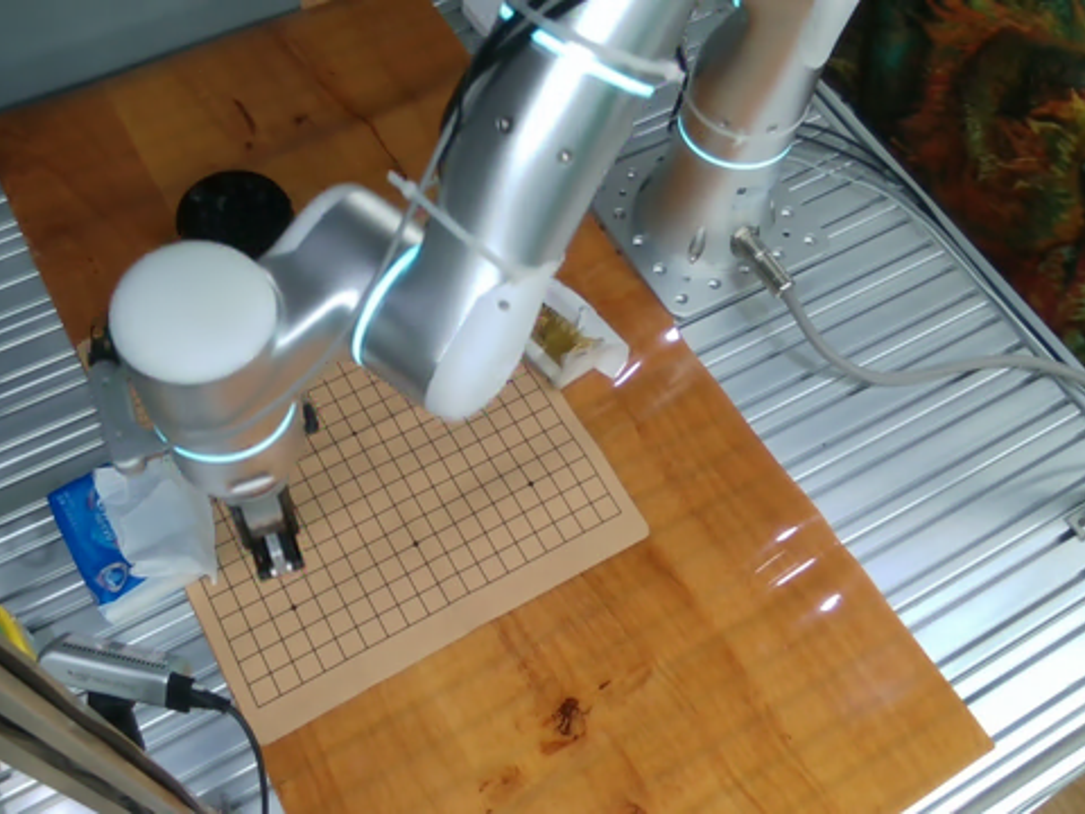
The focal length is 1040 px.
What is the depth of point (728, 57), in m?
0.986
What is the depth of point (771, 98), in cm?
99.5
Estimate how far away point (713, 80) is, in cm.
101.4
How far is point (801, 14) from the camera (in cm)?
89.8
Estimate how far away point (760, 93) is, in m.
0.992
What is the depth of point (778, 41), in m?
0.939
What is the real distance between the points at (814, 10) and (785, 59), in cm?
7.0
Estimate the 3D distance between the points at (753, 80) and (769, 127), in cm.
6.4
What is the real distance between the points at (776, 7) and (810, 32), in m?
0.038
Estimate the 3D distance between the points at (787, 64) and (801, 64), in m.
0.012
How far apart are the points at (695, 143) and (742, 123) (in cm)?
6.9
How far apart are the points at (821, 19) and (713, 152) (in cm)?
20.2
